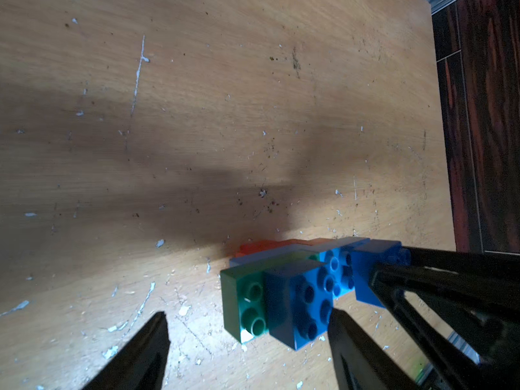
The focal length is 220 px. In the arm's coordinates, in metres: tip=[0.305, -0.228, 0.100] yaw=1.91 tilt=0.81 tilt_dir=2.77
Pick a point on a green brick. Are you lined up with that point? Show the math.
Green brick: at (244, 304)
Where the gripper would land if lowered vertically: (235, 314)
Offset right in the image ~ 0.004 m
Offset up in the image ~ 0.004 m
Image right, in the arm's axes = (cos(yaw), sin(yaw)) = (cos(1.91), sin(1.91)) = (-0.333, 0.943)
Image up, in the arm's axes = (-sin(yaw), cos(yaw)) = (-0.943, -0.333)
Move = offset right * image right + offset up * image up = 0.004 * (-0.333, 0.943) + 0.004 * (-0.943, -0.333) = (-0.005, 0.002) m
Target = tip + move = (0.305, -0.228) + (-0.005, 0.002) = (0.300, -0.226) m
Length of the move = sqrt((-0.005)**2 + 0.002**2) = 0.005 m
Lined up (within 0.02 m)? 0.005 < 0.02, so yes
